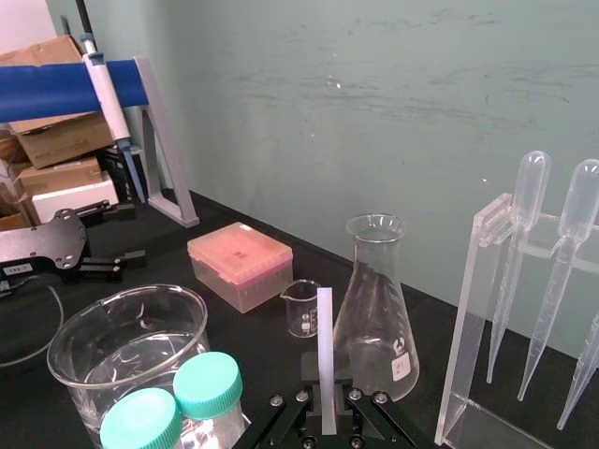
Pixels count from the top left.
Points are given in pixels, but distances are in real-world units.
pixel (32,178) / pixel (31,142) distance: 152 millimetres
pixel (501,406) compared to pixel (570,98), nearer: pixel (501,406)
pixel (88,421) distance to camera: 223 millimetres
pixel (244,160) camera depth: 1126 millimetres
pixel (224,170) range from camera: 1245 millimetres
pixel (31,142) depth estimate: 1551 millimetres
